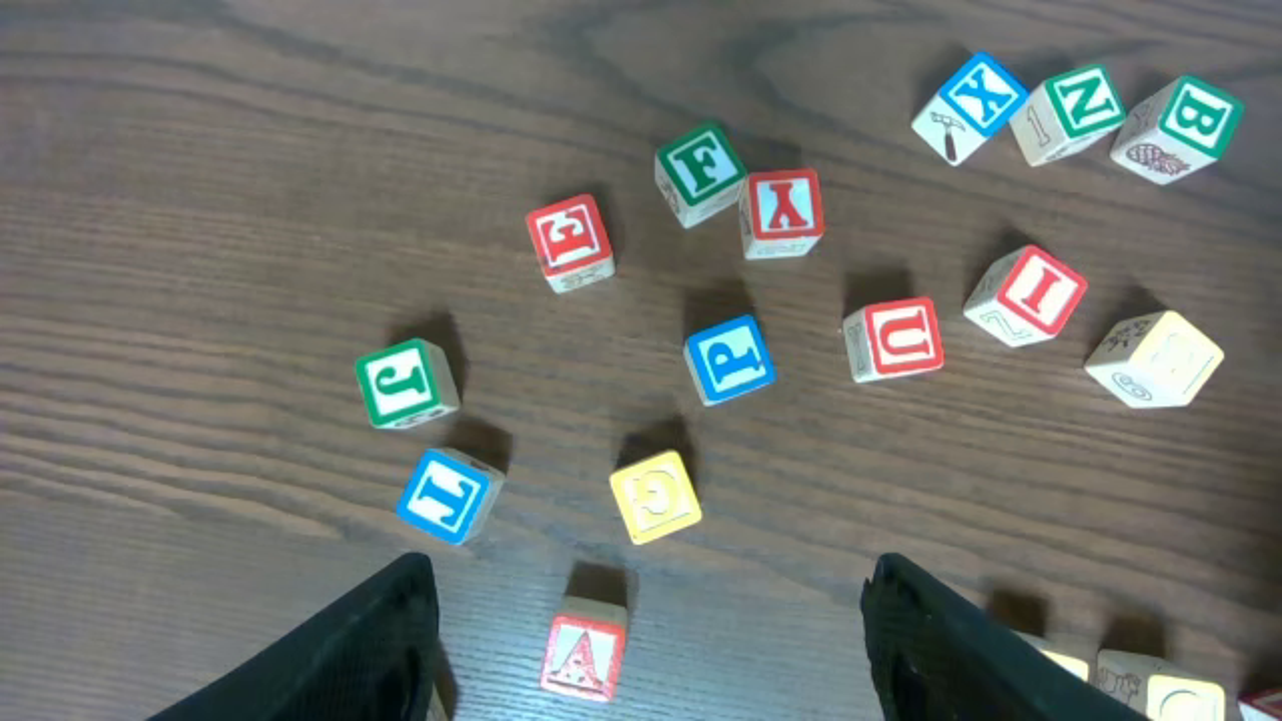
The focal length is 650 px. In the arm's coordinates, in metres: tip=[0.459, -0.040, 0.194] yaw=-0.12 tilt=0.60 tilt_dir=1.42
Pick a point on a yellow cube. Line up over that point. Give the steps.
Yellow cube: at (652, 487)
Going straight down, the gripper lands at: (633, 505)
Offset right in the image ≈ 0.007 m
Offset up in the image ≈ 0.007 m
Image right, in the arm's axes = (cos(yaw), sin(yaw)) = (cos(-0.12), sin(-0.12)) = (0.993, -0.120)
Image up, in the arm's axes = (-sin(yaw), cos(yaw)) = (0.120, 0.993)
Move = offset right × image right + offset up × image up = 0.007 × (0.993, -0.120) + 0.007 × (0.120, 0.993) = (0.008, 0.006) m
New position = tip + move = (0.459, -0.040) + (0.008, 0.006) = (0.467, -0.034) m
Distance to move = √(0.008² + 0.006²) = 0.010 m
Already lined up (within 0.02 m)? 0.010 < 0.02, so yes
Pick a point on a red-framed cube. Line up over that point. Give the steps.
Red-framed cube: at (567, 229)
Going straight down, the gripper lands at: (633, 505)
Offset right in the image ≈ -0.029 m
Offset up in the image ≈ 0.113 m
Image right, in the arm's axes = (cos(yaw), sin(yaw)) = (cos(-0.12), sin(-0.12)) = (0.993, -0.120)
Image up, in the arm's axes = (-sin(yaw), cos(yaw)) = (0.120, 0.993)
Move = offset right × image right + offset up × image up = -0.029 × (0.993, -0.120) + 0.113 × (0.120, 0.993) = (-0.015, 0.116) m
New position = tip + move = (0.459, -0.040) + (-0.015, 0.116) = (0.444, 0.076) m
Distance to move = √((-0.015)² + 0.116²) = 0.117 m
Already lined up (within 0.02 m)? 0.117 ≥ 0.02, so no
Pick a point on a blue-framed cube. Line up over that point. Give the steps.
Blue-framed cube: at (728, 353)
Going straight down, the gripper lands at: (633, 505)
Offset right in the image ≈ 0.039 m
Offset up in the image ≈ 0.061 m
Image right, in the arm's axes = (cos(yaw), sin(yaw)) = (cos(-0.12), sin(-0.12)) = (0.993, -0.120)
Image up, in the arm's axes = (-sin(yaw), cos(yaw)) = (0.120, 0.993)
Move = offset right × image right + offset up × image up = 0.039 × (0.993, -0.120) + 0.061 × (0.120, 0.993) = (0.046, 0.056) m
New position = tip + move = (0.459, -0.040) + (0.046, 0.056) = (0.505, 0.016) m
Distance to move = √(0.046² + 0.056²) = 0.072 m
Already lined up (within 0.02 m)? 0.072 ≥ 0.02, so no
